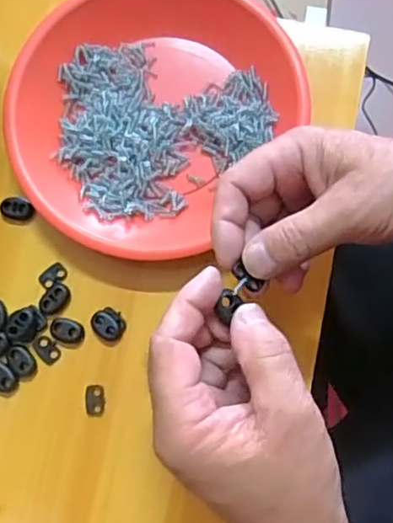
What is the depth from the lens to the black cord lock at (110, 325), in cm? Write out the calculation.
Edges: (108, 307), (108, 342)
Actual span parallel to the image plane ≈ 2.3 cm
Apparent span = 342 - 307 = 35 px
Focal length ≈ 580 px
Depth = focal length · actual span / apparent span = 580 · 2.3 / 35 = 38.1 cm
